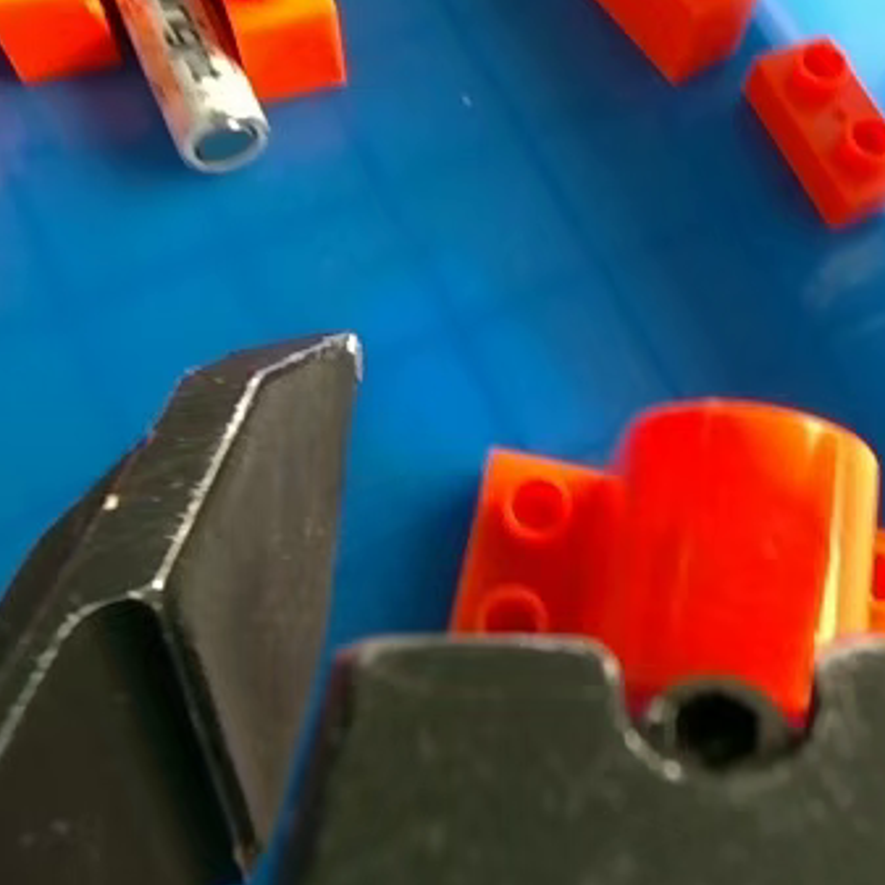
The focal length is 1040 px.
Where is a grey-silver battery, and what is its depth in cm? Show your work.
Position in the image: (203, 93)
Edges: (133, 47), (210, 13)
Apparent span = √((210 − 133)² + (47 − 13)²) = 84 px
True span ≈ 1.3 cm
Distance = focal length × true span / apparent span = 1040 × 1.3 / 84 = 16.1 cm
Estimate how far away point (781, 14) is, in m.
0.191
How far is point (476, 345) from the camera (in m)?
0.156
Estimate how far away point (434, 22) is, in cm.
18.1
